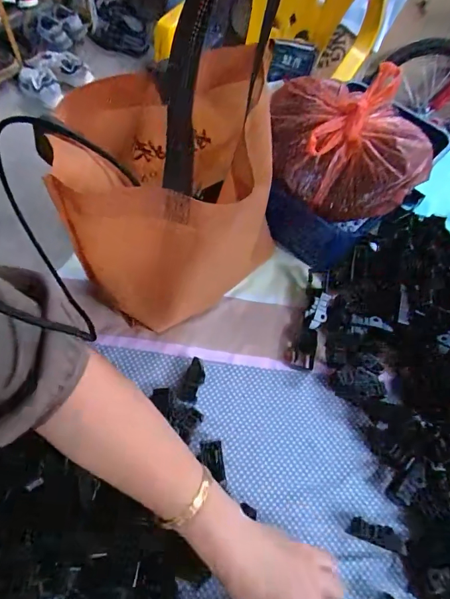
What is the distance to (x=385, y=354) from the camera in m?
0.476

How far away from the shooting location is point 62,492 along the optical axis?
37.2 centimetres

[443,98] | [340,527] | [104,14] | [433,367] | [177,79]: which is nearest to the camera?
[177,79]

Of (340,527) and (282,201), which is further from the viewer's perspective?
(282,201)

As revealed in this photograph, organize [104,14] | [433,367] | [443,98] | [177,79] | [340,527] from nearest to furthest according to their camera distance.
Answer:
[177,79], [340,527], [433,367], [443,98], [104,14]

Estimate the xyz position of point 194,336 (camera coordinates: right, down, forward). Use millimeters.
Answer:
(-38, 45, 497)

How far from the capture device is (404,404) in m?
0.457

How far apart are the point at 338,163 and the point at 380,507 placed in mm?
368

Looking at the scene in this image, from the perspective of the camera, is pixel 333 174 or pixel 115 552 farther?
pixel 333 174

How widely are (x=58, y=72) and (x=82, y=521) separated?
206.6cm

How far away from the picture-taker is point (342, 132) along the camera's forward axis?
1.487 feet

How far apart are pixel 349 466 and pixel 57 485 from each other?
297 mm

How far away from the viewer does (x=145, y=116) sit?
39.0cm

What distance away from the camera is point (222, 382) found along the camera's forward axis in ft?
1.562

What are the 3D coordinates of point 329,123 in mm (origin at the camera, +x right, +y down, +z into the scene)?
(113, -190, 445)

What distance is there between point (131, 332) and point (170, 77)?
0.278 meters

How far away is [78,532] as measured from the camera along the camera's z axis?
0.370 metres

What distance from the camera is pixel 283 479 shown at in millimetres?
438

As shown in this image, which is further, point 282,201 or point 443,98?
point 443,98

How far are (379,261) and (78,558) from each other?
0.461m

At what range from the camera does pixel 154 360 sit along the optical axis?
472 millimetres

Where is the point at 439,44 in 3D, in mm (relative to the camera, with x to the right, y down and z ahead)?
(905, -1083, 1758)

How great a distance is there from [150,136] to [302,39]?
47.93 inches
